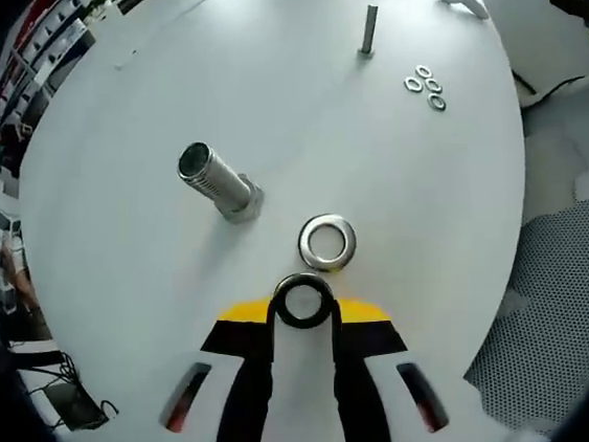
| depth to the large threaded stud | 98mm |
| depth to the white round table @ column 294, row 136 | 160mm |
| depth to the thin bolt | 150mm |
